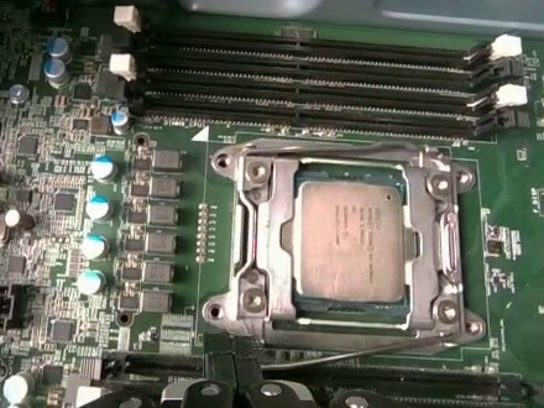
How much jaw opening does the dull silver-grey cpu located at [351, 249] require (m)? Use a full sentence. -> For the dull silver-grey cpu located at [351, 249], the width is 0.040 metres.
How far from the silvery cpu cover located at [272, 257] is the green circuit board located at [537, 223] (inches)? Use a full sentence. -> The green circuit board located at [537, 223] and the silvery cpu cover located at [272, 257] are 4.2 inches apart.
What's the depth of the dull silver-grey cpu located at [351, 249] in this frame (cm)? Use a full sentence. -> The camera is separated from the dull silver-grey cpu located at [351, 249] by 17.5 centimetres.
